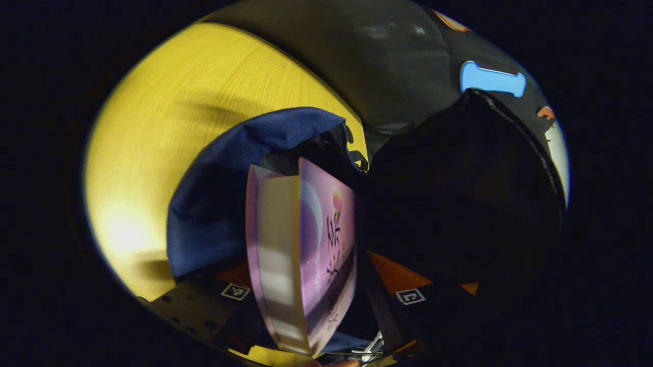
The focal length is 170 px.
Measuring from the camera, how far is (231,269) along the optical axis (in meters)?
0.08

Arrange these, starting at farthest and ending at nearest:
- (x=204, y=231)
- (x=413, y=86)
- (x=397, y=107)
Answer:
1. (x=397, y=107)
2. (x=413, y=86)
3. (x=204, y=231)

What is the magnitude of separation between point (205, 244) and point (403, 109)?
20.29 inches

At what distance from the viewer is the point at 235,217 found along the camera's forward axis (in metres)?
0.10

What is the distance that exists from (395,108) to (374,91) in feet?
0.33

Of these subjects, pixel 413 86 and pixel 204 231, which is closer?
pixel 204 231

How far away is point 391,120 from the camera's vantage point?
45.2 cm

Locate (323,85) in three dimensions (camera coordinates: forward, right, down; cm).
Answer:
(32.4, -0.9, -27.8)

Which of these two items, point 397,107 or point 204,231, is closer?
point 204,231

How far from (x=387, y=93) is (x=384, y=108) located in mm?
75

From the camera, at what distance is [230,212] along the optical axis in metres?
0.09

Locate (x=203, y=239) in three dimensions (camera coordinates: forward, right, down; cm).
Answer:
(7.7, -7.9, 3.7)

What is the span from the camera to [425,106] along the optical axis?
33.8 cm

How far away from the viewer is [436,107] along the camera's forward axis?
0.33m

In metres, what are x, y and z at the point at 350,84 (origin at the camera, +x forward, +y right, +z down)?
(0.314, 0.056, -0.279)

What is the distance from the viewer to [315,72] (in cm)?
28.9

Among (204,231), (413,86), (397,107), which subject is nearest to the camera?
(204,231)

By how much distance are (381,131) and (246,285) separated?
1.974ft

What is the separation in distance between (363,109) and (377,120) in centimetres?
7.4

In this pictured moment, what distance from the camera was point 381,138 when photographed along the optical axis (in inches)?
22.41

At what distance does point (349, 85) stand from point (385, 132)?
0.28m

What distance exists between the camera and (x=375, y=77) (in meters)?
0.27
